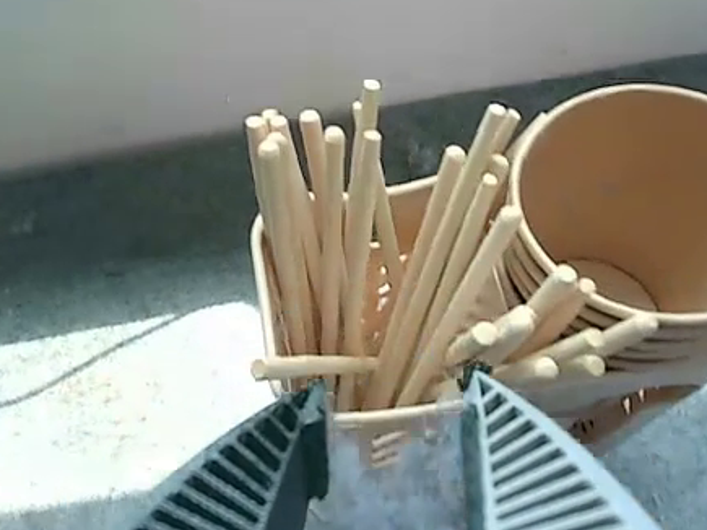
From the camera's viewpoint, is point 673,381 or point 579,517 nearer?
point 579,517

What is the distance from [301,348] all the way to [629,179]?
11.4 centimetres

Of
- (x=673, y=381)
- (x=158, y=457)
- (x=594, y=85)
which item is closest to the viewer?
(x=673, y=381)

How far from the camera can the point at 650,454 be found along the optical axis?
1.125ft

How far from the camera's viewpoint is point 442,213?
202 mm

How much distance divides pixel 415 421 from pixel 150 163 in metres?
0.284

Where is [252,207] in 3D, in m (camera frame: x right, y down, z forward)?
(-0.057, -0.032, 0.414)

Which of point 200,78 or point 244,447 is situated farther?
point 200,78

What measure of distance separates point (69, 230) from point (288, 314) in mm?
228

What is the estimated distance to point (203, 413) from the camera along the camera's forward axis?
1.154ft

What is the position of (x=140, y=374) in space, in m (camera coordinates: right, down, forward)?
(-0.105, 0.054, 0.362)

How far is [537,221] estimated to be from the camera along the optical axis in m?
0.229

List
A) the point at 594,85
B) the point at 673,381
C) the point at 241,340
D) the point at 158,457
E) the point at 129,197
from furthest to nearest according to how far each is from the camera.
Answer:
the point at 594,85 → the point at 129,197 → the point at 241,340 → the point at 158,457 → the point at 673,381

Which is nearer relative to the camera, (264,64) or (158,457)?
(158,457)

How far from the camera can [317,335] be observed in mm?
236

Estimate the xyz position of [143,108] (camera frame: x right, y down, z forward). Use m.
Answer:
(-0.115, -0.086, 0.408)

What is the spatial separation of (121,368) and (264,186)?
0.677 ft

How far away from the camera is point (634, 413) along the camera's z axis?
25.1cm

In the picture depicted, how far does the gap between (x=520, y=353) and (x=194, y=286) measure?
0.243 metres

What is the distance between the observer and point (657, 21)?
0.437m

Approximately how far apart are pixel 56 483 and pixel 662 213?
280 mm

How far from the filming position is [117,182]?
421 millimetres

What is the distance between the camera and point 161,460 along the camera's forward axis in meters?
0.340
